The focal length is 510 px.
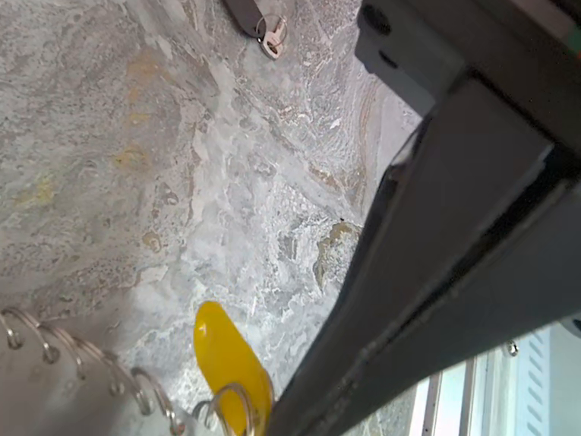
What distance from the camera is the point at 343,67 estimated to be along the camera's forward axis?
332 mm

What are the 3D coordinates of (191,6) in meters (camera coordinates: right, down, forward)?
(-0.053, -0.103, 0.259)

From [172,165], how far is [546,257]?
166 millimetres

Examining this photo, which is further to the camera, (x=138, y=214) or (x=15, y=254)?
(x=138, y=214)

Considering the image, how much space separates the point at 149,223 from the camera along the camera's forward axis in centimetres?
20.9

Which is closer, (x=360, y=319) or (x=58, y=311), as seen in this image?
(x=360, y=319)

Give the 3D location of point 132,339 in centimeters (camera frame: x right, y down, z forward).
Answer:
(-6.0, 4.2, 19.1)

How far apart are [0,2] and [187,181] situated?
0.10 m

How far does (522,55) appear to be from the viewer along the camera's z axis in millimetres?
95

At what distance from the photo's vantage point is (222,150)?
24.5cm

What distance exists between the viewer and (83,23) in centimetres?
21.4

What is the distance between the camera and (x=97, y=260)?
190mm

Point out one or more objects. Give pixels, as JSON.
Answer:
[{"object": "yellow tag", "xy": [223, 353]}, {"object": "small split ring", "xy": [229, 434]}]

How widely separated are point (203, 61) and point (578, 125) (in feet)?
0.64

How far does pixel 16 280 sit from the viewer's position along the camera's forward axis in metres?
0.17

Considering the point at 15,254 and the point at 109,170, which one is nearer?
the point at 15,254

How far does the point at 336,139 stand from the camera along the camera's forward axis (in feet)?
1.00

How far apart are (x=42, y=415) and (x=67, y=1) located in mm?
157
